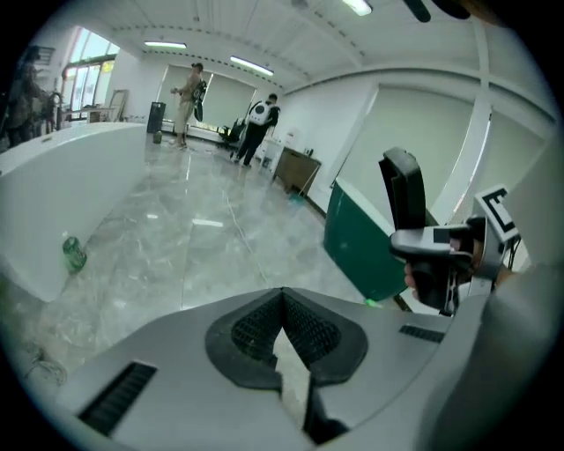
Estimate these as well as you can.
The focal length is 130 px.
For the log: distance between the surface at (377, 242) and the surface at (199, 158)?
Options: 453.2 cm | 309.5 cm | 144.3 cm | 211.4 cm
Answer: 309.5 cm
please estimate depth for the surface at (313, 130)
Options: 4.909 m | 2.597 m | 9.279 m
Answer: 2.597 m
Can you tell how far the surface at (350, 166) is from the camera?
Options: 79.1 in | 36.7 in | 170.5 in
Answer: 79.1 in
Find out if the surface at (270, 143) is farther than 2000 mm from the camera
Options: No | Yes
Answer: Yes
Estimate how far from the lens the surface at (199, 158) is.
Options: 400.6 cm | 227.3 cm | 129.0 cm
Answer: 227.3 cm
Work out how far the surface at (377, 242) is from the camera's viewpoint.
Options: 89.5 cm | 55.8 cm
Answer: 89.5 cm
